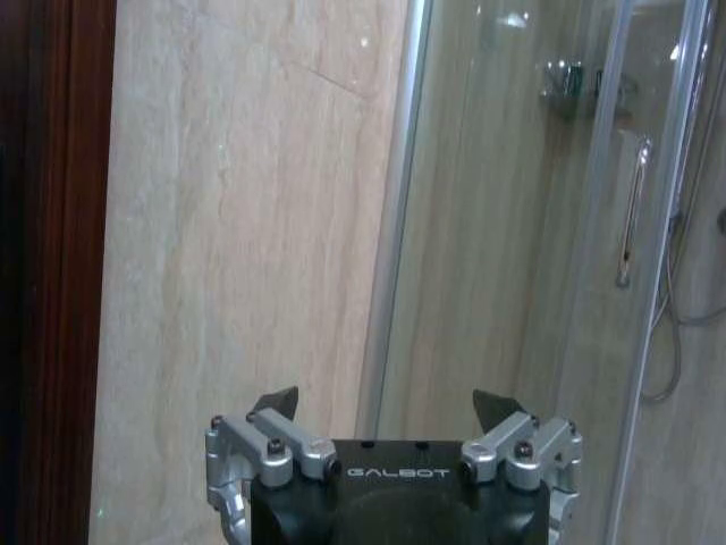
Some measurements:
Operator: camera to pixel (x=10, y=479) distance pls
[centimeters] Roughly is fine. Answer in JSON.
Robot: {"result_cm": 44}
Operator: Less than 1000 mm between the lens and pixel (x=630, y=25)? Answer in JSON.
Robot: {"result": true}
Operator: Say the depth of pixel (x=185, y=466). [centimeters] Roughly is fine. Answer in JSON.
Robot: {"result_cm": 57}
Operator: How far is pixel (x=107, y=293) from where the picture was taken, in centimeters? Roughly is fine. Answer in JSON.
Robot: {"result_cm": 47}
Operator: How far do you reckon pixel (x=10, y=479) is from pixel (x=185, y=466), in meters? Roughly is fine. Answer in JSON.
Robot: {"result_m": 0.20}
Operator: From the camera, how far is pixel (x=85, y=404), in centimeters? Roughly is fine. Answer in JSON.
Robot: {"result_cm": 45}
